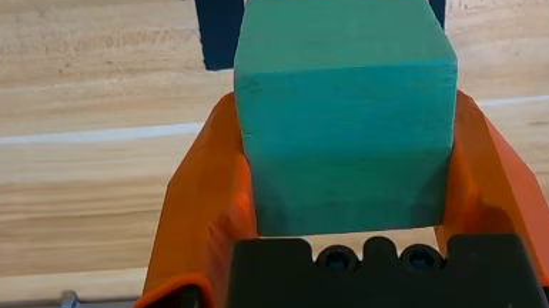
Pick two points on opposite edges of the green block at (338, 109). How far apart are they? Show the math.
Actual size ≈ 3.9 cm
Edges: (239, 117), (455, 101)
Size in pixels = √((455 − 239)² + (117 − 101)²) = 217 px
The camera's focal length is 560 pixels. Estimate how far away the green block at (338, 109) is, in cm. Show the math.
Distance = focal length × actual size ÷ size in pixels = 560 × 3.9 ÷ 217 = 10.1 cm
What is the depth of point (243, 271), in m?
0.07
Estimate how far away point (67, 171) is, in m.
0.27
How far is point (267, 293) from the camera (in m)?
0.07
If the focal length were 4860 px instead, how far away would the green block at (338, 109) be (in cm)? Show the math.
Distance = focal length × actual size ÷ size in pixels = 4860 × 3.9 ÷ 217 = 87.3 cm
